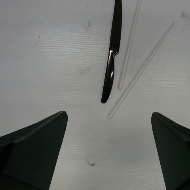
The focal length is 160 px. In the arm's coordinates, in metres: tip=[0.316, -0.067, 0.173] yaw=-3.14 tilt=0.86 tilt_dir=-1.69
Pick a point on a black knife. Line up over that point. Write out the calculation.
Black knife: at (113, 51)
Going straight down, the gripper lands at: (101, 103)
Gap right in the image ≈ 0.022 m
Gap up in the image ≈ 0.099 m
Image right, in the arm's axes = (cos(yaw), sin(yaw)) = (cos(-3.14), sin(-3.14)) = (-1.000, -0.002)
Image up, in the arm's axes = (-sin(yaw), cos(yaw)) = (0.002, -1.000)
Move = gap right · image right + gap up · image up = 0.022 · (-1.000, -0.002) + 0.099 · (0.002, -1.000) = (-0.022, -0.099) m
Goal = tip + move = (0.316, -0.067) + (-0.022, -0.099) = (0.294, -0.166) m
Distance to move = √((-0.022)² + (-0.099)²) = 0.101 m
Lined up to begin with (within 0.02 m)? 0.101 ≥ 0.02, so no
